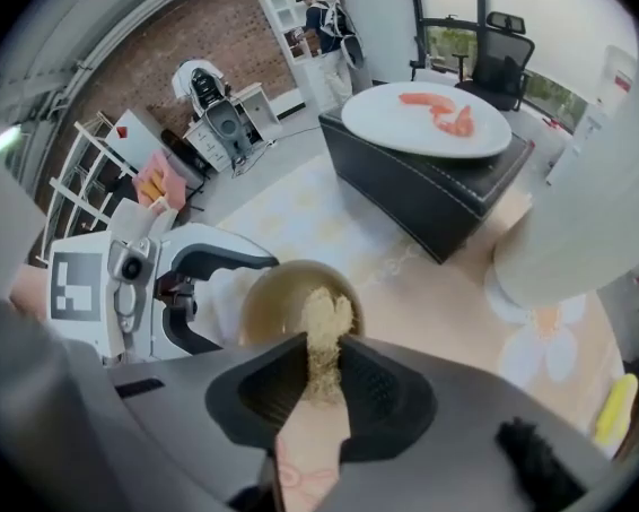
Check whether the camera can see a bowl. yes
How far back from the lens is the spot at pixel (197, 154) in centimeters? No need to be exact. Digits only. 209
